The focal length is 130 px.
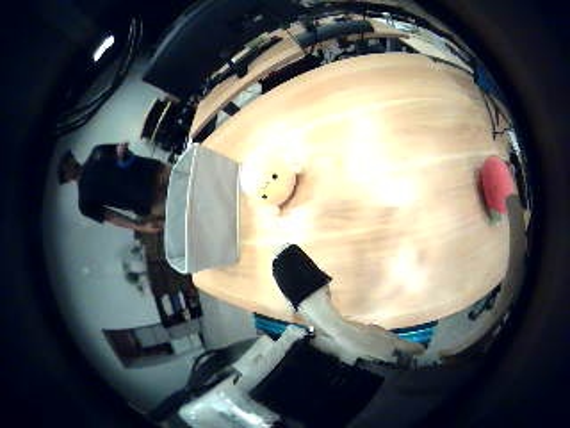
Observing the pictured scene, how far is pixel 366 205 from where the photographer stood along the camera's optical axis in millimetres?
230

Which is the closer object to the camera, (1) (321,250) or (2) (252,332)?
(1) (321,250)

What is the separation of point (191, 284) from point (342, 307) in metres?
2.59

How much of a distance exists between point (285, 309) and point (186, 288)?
2440 millimetres

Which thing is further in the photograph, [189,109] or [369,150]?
[189,109]

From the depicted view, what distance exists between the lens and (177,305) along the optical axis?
5.053 feet

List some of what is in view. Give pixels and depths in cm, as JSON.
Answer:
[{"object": "tan round toy", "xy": [276, 182], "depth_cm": 24.9}, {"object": "grey rectangular container", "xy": [207, 205], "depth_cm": 31.4}]

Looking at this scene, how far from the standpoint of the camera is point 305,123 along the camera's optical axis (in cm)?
31.7

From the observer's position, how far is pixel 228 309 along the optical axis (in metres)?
1.48

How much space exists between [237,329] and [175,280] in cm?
124.8

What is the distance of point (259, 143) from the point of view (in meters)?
0.40

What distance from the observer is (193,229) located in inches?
10.76

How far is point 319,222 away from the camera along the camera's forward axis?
0.903 feet

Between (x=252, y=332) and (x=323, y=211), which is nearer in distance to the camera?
(x=323, y=211)

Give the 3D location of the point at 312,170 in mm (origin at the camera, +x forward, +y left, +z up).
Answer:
(295, -66, 90)

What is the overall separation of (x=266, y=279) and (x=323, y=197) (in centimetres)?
25.0

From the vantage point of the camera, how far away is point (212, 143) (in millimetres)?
579

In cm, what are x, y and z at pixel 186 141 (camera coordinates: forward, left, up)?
(186.9, 169.7, 119.5)
